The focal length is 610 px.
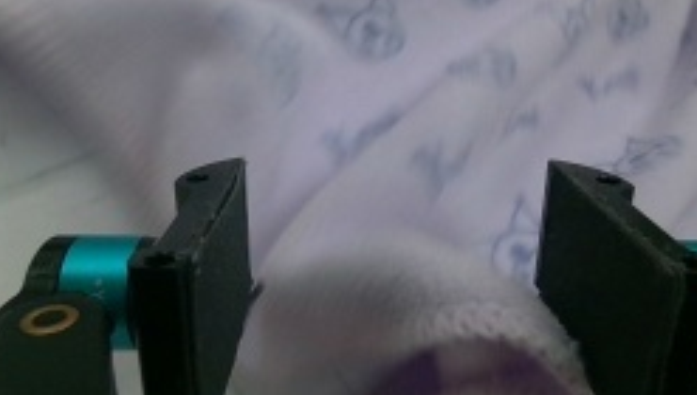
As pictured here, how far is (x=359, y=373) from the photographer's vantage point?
0.12 m

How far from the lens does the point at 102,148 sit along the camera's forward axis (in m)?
0.14

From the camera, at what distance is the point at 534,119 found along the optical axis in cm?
16.8

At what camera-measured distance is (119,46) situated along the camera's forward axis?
11.9 centimetres

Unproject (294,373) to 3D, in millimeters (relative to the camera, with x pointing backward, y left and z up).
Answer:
(-124, 11, -35)

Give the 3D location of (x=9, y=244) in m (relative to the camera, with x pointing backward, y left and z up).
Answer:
(-0.125, 0.070, -0.010)

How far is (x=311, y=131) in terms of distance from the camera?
0.13 metres

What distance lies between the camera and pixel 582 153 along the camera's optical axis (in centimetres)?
16.9

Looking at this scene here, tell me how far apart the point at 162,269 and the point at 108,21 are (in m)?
0.07

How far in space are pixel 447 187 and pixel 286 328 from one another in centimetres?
5.5

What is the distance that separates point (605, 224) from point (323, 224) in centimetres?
4.7

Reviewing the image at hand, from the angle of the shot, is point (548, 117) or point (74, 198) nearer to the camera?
point (74, 198)

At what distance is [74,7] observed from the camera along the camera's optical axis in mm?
115

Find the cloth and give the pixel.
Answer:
(472, 359)

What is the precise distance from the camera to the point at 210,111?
12.2 centimetres

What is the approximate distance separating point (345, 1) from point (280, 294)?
88 millimetres

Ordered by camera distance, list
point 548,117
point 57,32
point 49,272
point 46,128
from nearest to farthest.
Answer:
point 49,272, point 57,32, point 46,128, point 548,117

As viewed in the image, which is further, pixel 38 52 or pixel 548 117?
pixel 548 117
